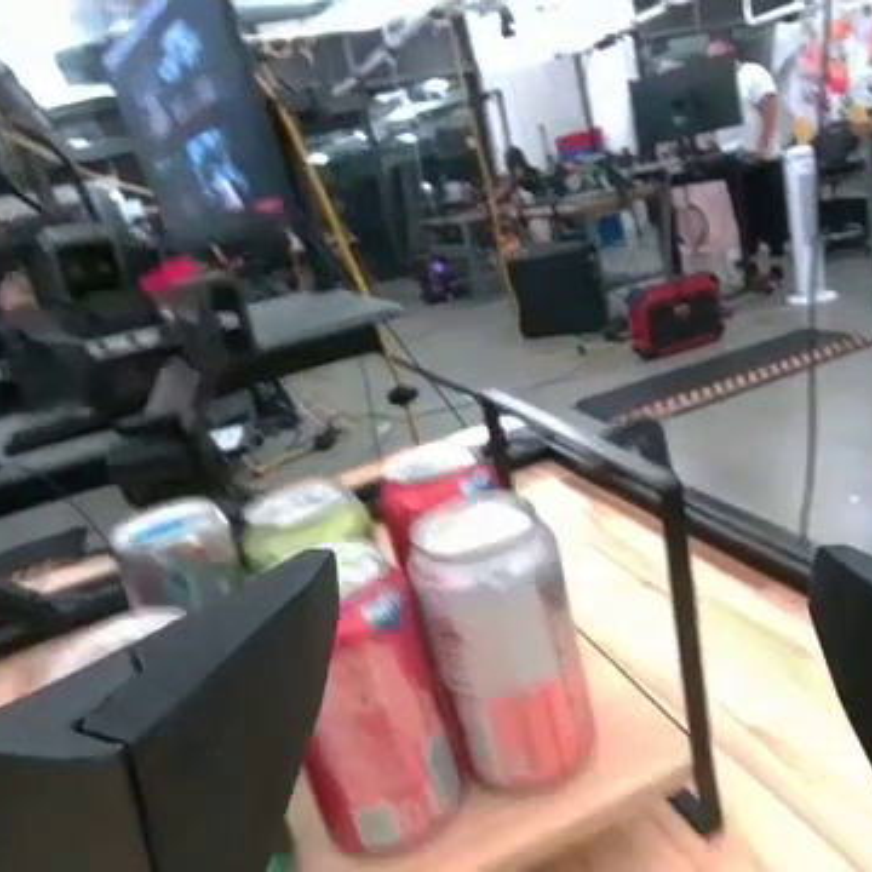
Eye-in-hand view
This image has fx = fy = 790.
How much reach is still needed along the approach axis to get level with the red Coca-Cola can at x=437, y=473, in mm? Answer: It's 280 millimeters.
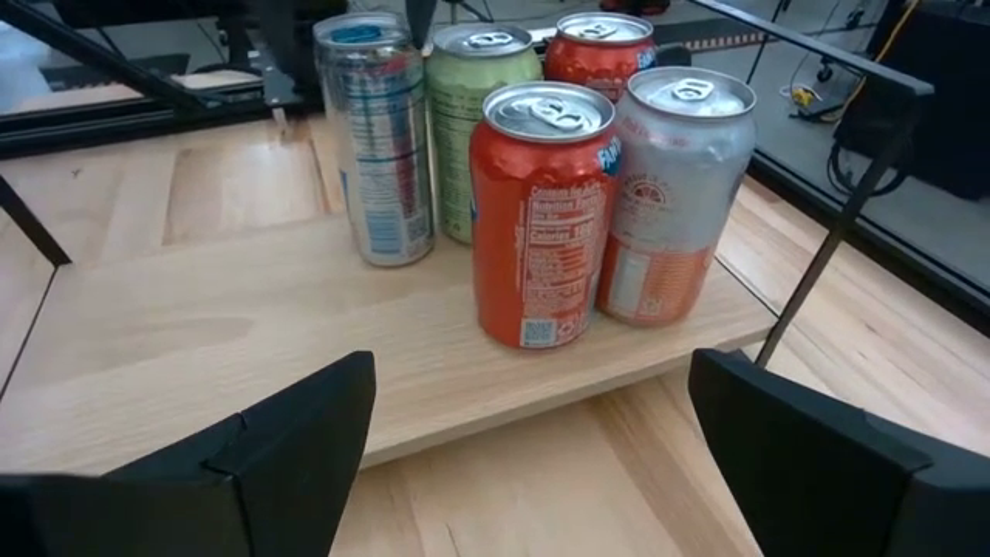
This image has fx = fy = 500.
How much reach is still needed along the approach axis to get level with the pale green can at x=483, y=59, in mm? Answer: It's 187 millimeters.
